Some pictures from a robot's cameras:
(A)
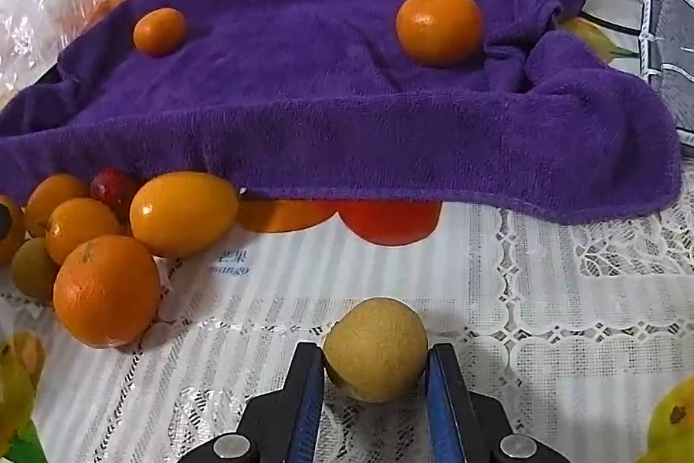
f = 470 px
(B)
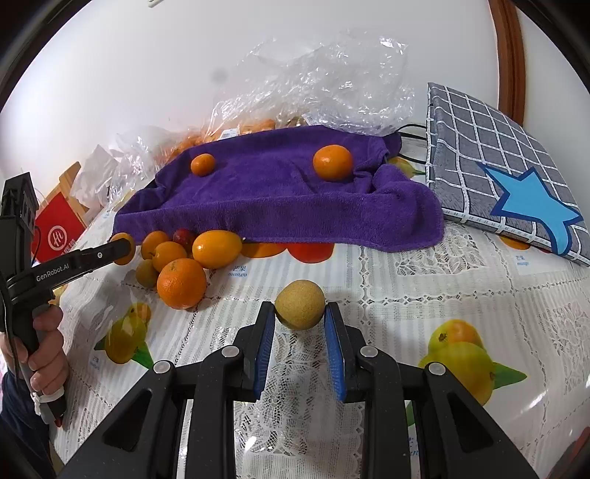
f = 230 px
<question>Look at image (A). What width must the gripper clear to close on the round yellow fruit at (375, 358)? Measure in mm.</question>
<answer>roughly 26mm</answer>
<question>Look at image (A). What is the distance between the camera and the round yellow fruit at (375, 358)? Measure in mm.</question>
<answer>About 108mm from the camera.</answer>
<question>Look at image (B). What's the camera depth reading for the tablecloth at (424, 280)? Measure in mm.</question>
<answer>The camera is 142mm from the tablecloth at (424, 280).</answer>
